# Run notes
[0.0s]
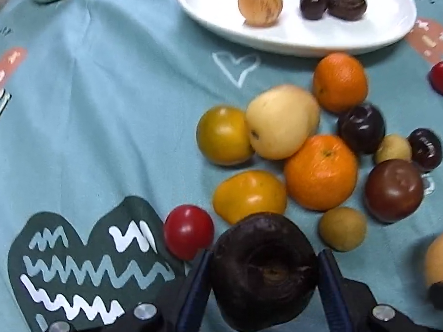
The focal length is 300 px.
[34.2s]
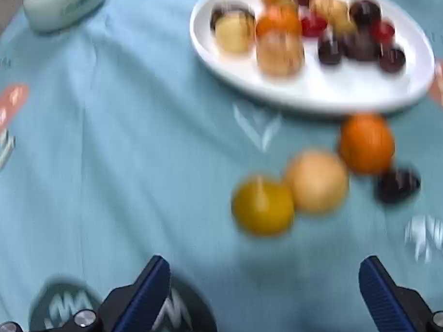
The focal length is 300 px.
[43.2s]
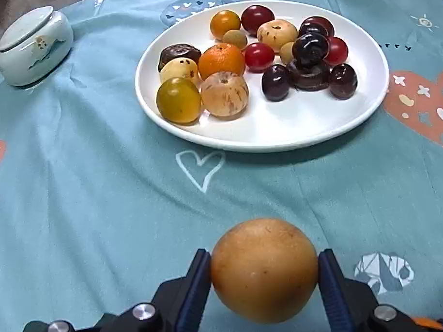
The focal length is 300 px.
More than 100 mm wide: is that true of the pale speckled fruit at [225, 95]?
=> No
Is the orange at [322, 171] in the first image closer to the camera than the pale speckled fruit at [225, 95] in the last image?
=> Yes
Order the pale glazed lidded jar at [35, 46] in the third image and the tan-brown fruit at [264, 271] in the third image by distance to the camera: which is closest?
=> tan-brown fruit
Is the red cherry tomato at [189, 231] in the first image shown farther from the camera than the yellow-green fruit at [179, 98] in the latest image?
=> No
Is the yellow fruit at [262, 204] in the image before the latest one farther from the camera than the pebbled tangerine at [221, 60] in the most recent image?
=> No
